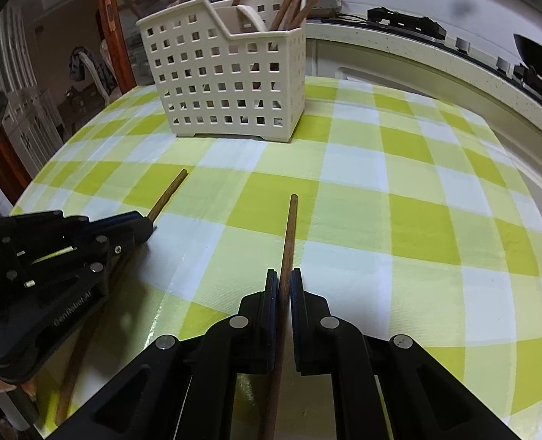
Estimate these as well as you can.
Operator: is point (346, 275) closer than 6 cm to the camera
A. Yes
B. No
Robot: B
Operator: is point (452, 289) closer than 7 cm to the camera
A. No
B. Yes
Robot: A
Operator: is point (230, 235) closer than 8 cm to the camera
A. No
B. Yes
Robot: A
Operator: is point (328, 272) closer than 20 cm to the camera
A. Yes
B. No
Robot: A
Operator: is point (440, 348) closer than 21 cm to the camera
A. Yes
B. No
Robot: A
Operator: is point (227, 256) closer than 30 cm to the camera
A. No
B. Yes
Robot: B
